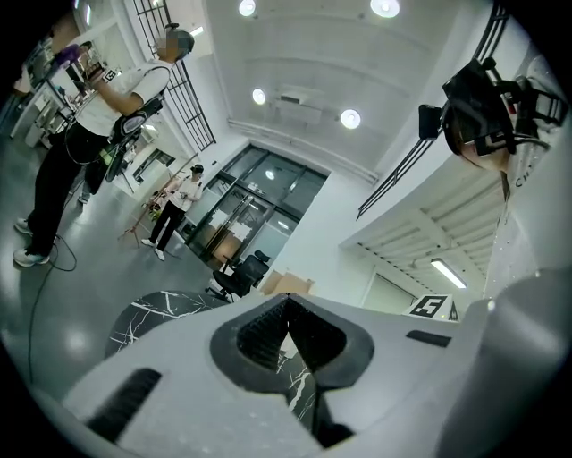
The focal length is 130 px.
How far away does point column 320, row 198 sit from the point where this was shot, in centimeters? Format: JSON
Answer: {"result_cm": 385.2}
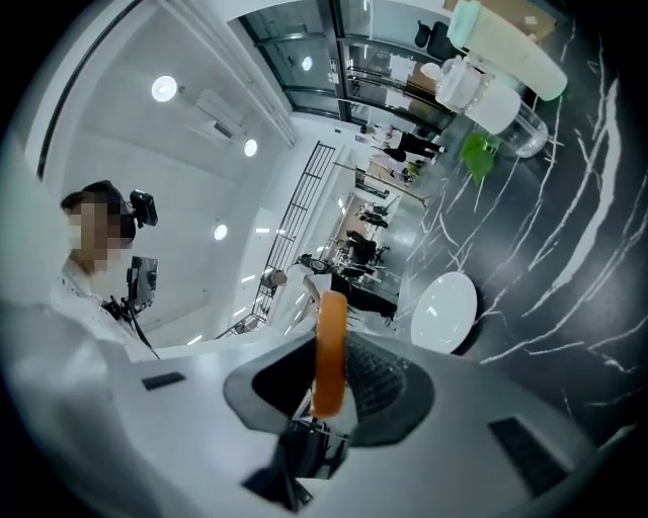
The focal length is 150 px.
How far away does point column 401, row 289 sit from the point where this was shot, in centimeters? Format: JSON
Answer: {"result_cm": 44.4}
